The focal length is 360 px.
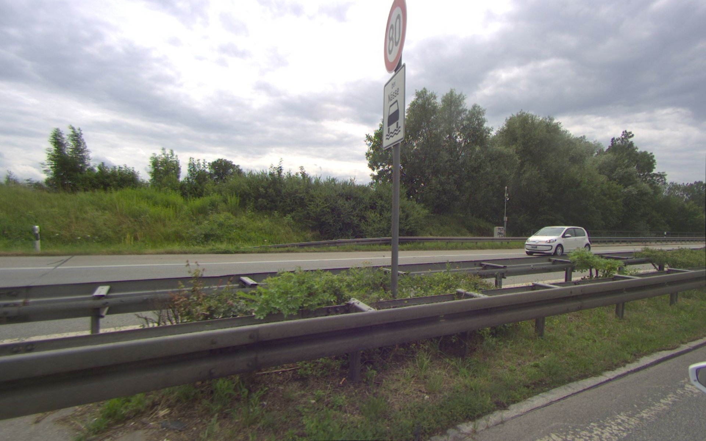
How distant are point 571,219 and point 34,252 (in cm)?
4649

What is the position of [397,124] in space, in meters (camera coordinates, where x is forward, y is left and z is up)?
(3.81, -0.44, 1.00)

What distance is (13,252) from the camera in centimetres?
1199

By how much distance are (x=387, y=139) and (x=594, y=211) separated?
45.9 metres

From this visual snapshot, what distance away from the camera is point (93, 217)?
17160mm

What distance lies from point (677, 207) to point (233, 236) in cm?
8185

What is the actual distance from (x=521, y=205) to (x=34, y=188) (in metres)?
40.4

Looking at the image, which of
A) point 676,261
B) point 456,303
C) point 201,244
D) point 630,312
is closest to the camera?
point 456,303

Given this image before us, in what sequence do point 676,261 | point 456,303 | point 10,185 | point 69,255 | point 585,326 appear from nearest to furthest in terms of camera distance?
1. point 456,303
2. point 585,326
3. point 676,261
4. point 69,255
5. point 10,185

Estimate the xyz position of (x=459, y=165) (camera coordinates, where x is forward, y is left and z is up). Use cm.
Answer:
(3323, -951, 507)

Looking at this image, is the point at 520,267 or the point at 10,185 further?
the point at 10,185

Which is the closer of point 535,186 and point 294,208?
point 294,208

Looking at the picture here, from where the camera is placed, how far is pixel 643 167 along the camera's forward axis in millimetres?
66903

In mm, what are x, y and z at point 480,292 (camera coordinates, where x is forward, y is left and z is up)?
(4444, -1525, -815)

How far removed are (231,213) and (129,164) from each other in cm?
686

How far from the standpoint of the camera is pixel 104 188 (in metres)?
20.8

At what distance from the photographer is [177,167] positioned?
24.4 meters

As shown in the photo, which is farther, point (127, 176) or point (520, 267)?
point (127, 176)

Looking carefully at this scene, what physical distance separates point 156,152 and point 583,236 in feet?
84.4

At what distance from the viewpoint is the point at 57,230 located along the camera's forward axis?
52.2 feet

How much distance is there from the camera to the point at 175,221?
62.3ft

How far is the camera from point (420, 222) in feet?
85.5

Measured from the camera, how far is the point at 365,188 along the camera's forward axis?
90.1 feet
